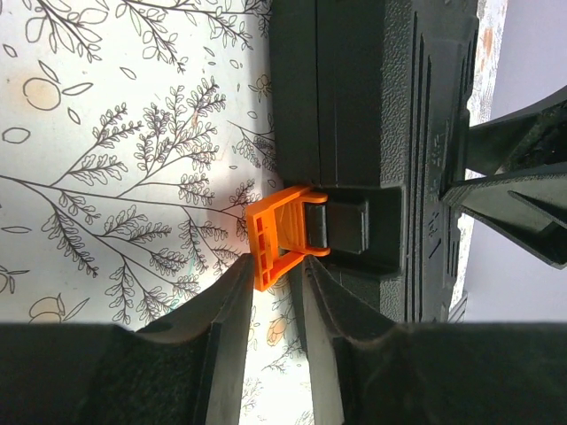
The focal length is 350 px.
Would the hand remain short of the plain orange latch following a 0.06 m forward move along its axis? Write 1 for yes and 0 for no.
Answer: 0
